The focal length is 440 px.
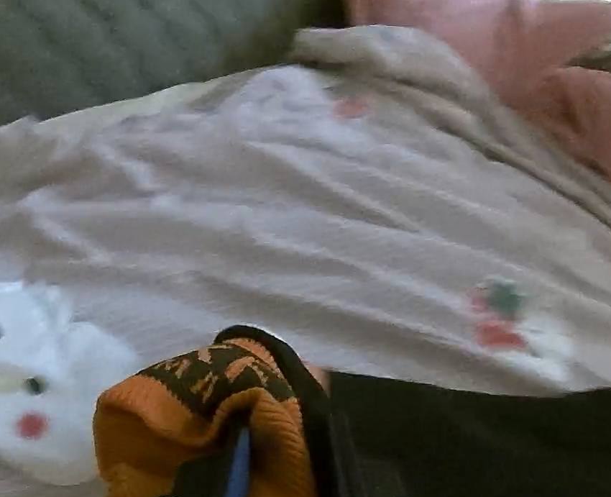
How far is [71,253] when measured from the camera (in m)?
0.209

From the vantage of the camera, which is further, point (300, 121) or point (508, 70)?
point (508, 70)

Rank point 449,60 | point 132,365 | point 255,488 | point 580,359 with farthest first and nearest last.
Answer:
point 449,60
point 580,359
point 132,365
point 255,488

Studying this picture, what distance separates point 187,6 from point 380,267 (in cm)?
33.2

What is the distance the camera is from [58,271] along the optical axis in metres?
0.199

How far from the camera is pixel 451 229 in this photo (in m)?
0.311

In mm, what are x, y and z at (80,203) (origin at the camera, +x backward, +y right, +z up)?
(-229, -127, 30)

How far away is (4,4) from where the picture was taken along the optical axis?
0.767ft

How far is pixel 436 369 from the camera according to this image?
0.222 meters

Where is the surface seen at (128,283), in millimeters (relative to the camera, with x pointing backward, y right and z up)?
(-206, -87, -15)

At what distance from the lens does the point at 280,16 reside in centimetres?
51.8

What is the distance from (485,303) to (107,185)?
0.801 ft

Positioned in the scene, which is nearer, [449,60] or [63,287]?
[63,287]

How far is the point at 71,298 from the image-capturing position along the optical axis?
189 millimetres

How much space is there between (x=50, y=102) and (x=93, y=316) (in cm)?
22.9

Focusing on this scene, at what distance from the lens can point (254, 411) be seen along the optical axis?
0.100 meters

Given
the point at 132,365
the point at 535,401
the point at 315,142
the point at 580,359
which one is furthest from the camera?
the point at 315,142

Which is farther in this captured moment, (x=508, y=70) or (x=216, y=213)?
(x=508, y=70)

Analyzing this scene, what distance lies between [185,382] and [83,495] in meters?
0.073

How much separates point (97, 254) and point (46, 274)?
0.096ft

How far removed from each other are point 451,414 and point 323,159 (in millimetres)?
193

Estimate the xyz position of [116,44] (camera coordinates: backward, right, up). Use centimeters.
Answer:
(-34.4, -16.4, 19.0)

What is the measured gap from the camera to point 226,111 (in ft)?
1.048
